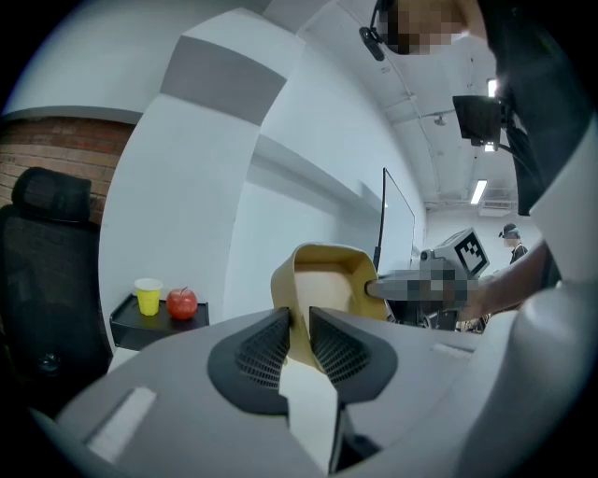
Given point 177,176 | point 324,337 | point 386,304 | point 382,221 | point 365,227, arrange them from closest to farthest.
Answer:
point 324,337
point 386,304
point 177,176
point 382,221
point 365,227

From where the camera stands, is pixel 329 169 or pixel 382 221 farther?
pixel 382 221

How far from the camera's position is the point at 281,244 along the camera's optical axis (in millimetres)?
744

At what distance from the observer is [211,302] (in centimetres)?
38.3

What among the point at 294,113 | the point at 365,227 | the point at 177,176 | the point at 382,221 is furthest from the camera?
the point at 365,227

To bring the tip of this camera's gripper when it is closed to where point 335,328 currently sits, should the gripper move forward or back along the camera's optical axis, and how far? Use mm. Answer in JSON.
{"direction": "back", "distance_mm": 33}

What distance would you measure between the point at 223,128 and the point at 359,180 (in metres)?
0.88

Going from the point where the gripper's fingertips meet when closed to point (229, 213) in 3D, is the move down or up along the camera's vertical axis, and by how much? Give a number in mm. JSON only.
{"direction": "up", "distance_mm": 133}

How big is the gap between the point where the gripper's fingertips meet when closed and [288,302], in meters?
0.02

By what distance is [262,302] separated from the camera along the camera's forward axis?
2.253 ft

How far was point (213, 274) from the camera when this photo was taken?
38.8 cm

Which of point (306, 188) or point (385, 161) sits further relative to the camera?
point (385, 161)

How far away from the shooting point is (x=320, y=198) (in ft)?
2.95

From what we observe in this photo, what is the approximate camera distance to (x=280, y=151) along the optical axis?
58.4 centimetres

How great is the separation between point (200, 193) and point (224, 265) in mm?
231

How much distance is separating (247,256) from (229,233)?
0.24 metres

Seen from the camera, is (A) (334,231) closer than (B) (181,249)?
No

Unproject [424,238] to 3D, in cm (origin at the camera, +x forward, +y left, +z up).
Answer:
(356.0, -400.4, 0.4)

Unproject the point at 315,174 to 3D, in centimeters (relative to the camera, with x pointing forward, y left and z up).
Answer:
(74.2, -9.9, 36.2)

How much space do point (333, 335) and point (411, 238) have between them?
1927 millimetres

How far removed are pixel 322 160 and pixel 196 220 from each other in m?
0.65

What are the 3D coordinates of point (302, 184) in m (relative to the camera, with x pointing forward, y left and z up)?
(0.804, -0.027, 0.324)

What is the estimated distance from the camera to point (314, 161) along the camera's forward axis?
2.140 feet

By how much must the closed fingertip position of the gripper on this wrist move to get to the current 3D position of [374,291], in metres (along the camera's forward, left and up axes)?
(0.069, -0.101, -0.022)

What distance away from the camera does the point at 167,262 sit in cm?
31.1

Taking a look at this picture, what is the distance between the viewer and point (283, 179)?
731 mm

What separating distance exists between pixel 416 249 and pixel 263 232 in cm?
361.0
